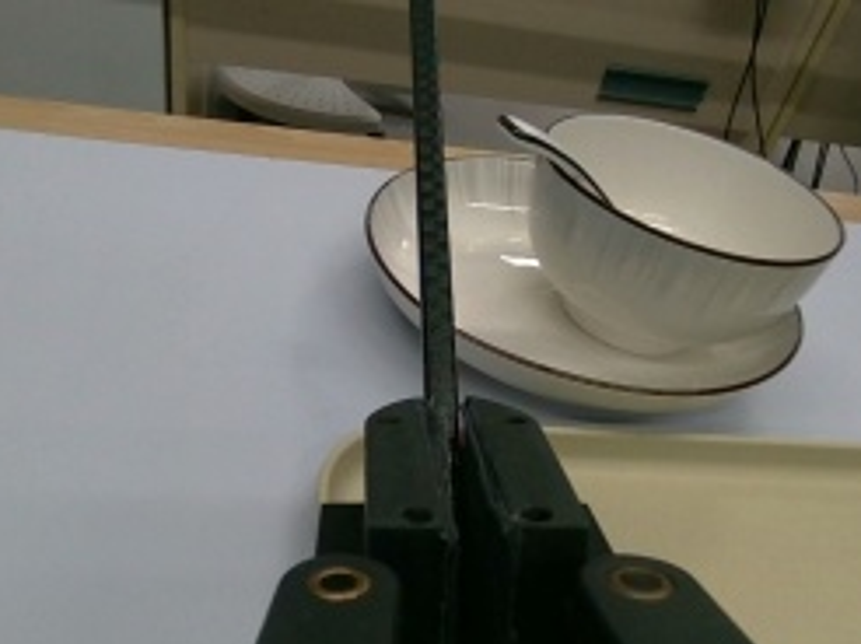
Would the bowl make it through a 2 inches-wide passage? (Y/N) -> N
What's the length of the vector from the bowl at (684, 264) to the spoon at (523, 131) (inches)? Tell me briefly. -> Just about 2.7 inches.
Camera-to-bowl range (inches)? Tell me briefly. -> The camera is 9.7 inches from the bowl.
